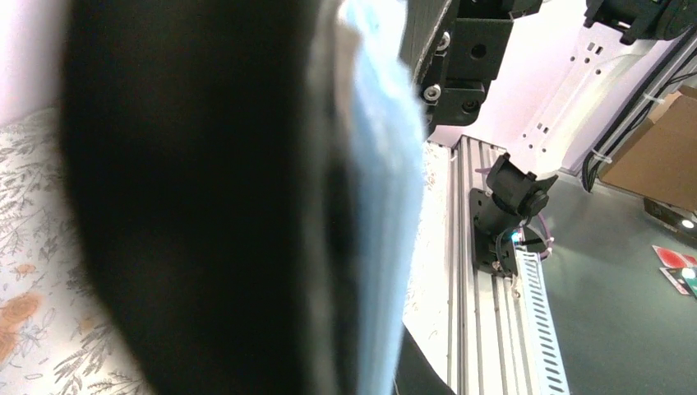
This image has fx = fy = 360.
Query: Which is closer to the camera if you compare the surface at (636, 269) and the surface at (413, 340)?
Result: The surface at (413, 340).
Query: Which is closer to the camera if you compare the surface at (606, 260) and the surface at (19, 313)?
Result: The surface at (19, 313).
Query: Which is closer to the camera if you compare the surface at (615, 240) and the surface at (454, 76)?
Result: The surface at (454, 76).
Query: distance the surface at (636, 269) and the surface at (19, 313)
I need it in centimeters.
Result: About 89.4 centimetres.
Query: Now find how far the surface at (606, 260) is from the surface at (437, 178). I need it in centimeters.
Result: About 33.2 centimetres.
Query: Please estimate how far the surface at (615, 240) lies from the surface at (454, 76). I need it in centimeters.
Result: About 71.6 centimetres.
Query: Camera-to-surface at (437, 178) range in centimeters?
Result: About 70.5 centimetres.
